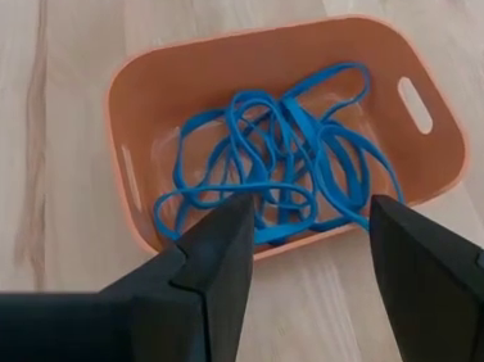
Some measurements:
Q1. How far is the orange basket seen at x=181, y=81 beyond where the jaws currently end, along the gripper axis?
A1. about 112 mm

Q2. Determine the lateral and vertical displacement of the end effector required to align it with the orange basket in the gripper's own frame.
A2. 60 mm left, then 8 mm up

